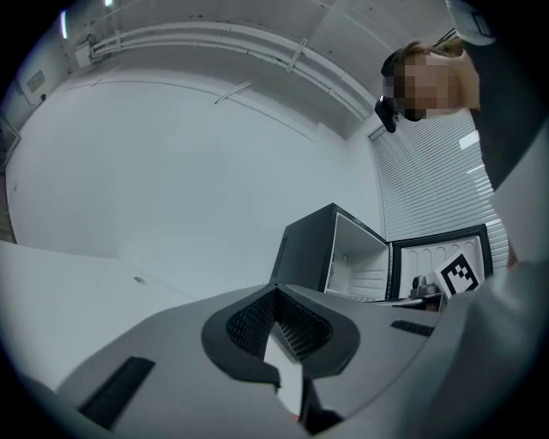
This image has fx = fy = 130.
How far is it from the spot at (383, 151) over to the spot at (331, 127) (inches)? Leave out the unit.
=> 32.5
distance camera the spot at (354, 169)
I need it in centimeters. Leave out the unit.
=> 105.4
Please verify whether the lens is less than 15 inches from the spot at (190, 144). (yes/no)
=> No
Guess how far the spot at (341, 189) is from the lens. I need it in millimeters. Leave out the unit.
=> 997
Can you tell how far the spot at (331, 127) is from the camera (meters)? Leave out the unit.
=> 1.349
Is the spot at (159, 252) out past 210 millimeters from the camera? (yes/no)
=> Yes
